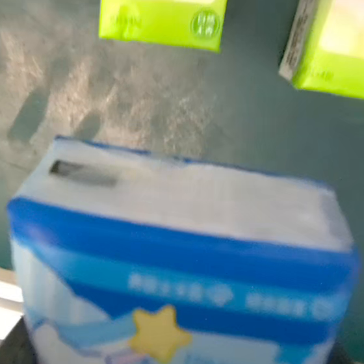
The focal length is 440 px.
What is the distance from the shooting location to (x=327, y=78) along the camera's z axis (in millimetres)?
194

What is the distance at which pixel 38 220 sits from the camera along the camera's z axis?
68 millimetres

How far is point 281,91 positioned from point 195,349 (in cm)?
16.6

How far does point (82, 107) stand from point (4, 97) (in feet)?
0.127

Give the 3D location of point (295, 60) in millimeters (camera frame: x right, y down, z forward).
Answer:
(51, -53, 199)

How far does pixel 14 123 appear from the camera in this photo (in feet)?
0.700

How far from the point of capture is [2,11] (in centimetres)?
18.8

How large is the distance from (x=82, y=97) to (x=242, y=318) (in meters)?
0.158

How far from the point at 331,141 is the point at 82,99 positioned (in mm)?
133

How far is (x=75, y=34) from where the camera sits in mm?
197

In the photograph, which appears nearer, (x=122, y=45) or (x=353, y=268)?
(x=353, y=268)

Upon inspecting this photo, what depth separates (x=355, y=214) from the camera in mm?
261

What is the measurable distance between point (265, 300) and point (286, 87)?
164mm

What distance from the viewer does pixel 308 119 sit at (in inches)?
9.11

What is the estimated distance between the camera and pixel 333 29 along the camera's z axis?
18.4 centimetres

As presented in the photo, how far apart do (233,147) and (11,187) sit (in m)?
0.119

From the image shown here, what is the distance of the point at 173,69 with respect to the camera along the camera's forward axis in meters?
0.210

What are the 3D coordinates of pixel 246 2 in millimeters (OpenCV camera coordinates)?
(30, -80, 200)

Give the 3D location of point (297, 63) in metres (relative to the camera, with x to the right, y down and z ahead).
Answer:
(0.051, -0.051, 0.195)
